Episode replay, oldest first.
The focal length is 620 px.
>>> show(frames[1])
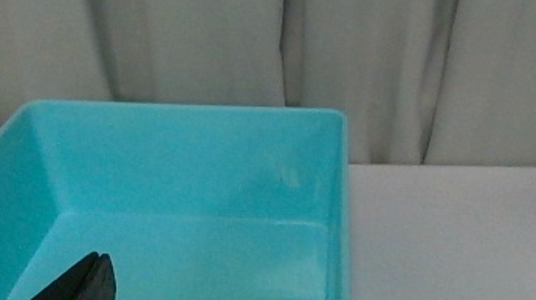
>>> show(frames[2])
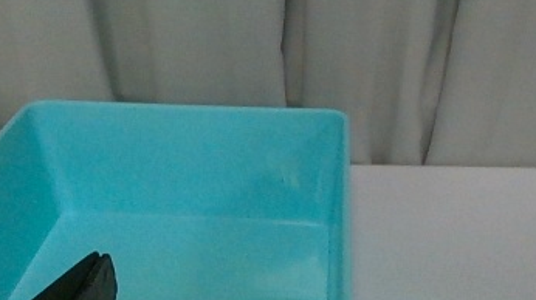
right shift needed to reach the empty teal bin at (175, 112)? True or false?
False.
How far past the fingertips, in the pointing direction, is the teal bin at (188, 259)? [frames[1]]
27.3 cm.
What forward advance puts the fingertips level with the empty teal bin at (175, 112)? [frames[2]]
32.2 cm.
